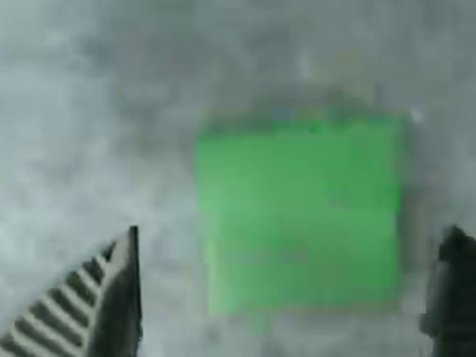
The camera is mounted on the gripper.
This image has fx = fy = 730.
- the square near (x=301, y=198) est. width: 3.9 cm
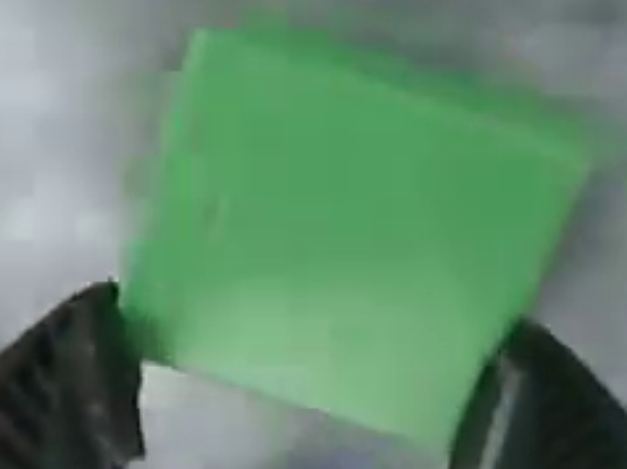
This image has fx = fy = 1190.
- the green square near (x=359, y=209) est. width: 3.6 cm
